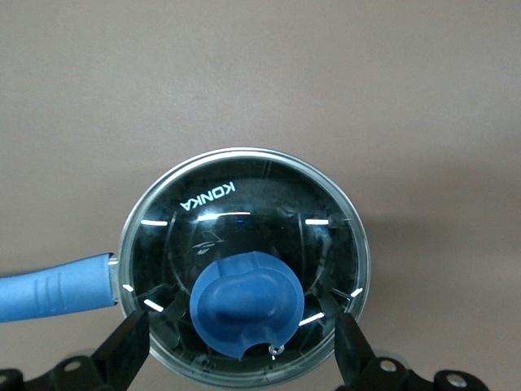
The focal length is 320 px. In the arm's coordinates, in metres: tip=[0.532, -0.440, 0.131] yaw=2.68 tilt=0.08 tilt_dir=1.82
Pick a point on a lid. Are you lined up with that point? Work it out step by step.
Lid: at (252, 296)
Spot straight below the gripper: (243, 313)
Offset right in the picture ~ 0.005 m
Offset up in the picture ~ 0.009 m
Picture right, in the arm's axes = (cos(yaw), sin(yaw)) = (cos(2.68), sin(2.68)) = (-0.895, 0.445)
Picture up, in the arm's axes = (-sin(yaw), cos(yaw)) = (-0.445, -0.895)
Move = offset right * picture right + offset up * picture up = 0.005 * (-0.895, 0.445) + 0.009 * (-0.445, -0.895) = (-0.008, -0.006) m
Target = tip + move = (0.532, -0.440) + (-0.008, -0.006) = (0.524, -0.446) m
Distance to move = sqrt((-0.008)**2 + (-0.006)**2) = 0.010 m
Lined up (within 0.02 m)? 0.010 < 0.02, so yes
